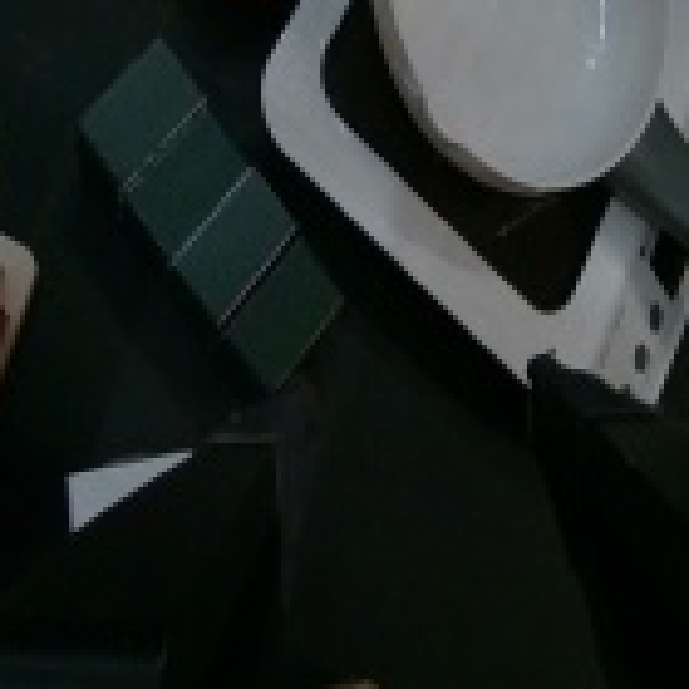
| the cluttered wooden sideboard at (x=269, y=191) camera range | not found |
